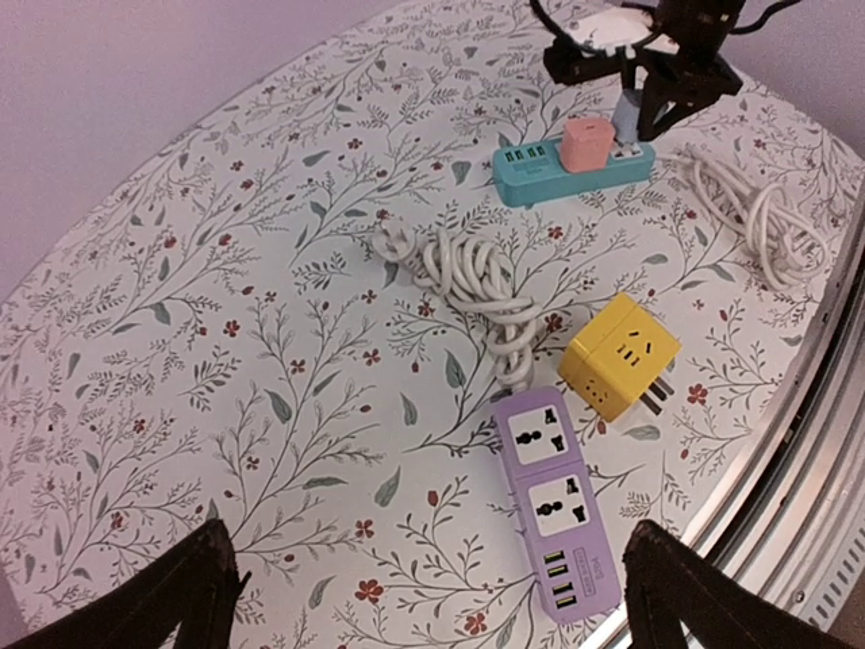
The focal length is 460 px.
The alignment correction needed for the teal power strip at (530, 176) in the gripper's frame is 0.088 meters right and 0.037 meters up.
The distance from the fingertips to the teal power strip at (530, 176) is 0.355 meters.
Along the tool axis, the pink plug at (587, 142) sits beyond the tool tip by 0.319 meters.
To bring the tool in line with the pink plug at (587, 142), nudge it right.
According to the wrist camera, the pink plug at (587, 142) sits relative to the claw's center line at 0.072 meters up.
